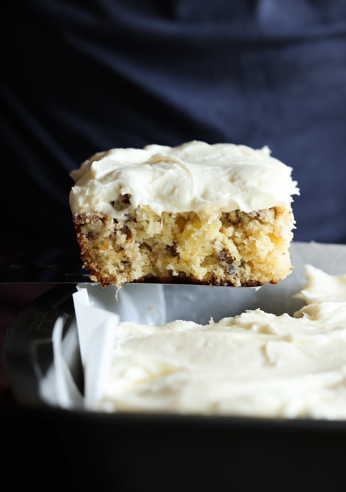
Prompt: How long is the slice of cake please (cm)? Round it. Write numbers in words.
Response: seven centimetres

